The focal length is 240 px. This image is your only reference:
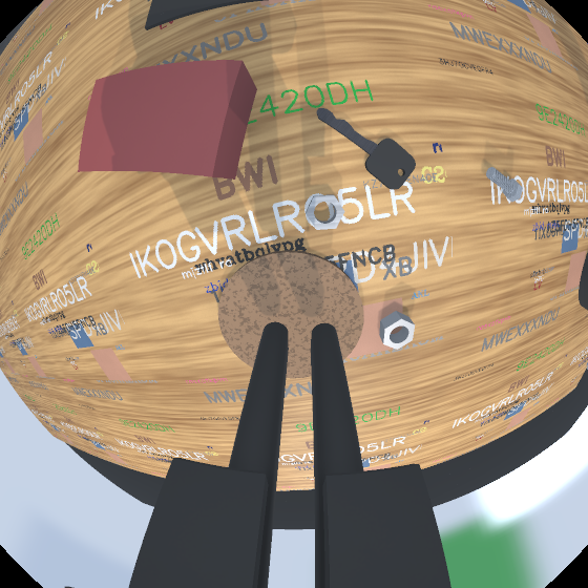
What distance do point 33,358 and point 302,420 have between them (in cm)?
39.7

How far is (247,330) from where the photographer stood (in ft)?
0.462

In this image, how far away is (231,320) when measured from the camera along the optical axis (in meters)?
0.139

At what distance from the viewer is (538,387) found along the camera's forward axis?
0.581ft

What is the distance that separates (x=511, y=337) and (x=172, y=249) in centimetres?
26.5

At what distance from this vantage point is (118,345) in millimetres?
160

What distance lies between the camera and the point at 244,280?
12.8 cm

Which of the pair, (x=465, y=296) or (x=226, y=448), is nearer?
(x=465, y=296)

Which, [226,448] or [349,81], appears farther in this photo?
[226,448]

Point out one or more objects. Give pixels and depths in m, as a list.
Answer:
- key (379, 155): 0.098 m
- coaster (290, 301): 0.132 m
- bolt (508, 186): 0.089 m
- nut (401, 334): 0.139 m
- block (169, 119): 0.068 m

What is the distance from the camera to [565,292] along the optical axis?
4.83 inches

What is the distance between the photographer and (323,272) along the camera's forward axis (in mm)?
124

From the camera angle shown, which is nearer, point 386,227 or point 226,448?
point 386,227

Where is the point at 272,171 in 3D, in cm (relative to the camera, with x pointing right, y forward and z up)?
(-1.1, 10.7, 6.0)

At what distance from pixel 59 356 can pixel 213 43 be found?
0.331 metres

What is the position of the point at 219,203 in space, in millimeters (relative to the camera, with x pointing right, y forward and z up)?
(-38, 114, 47)

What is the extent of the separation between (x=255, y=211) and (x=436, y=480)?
2898 millimetres

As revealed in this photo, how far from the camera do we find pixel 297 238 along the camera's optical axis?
0.121 meters
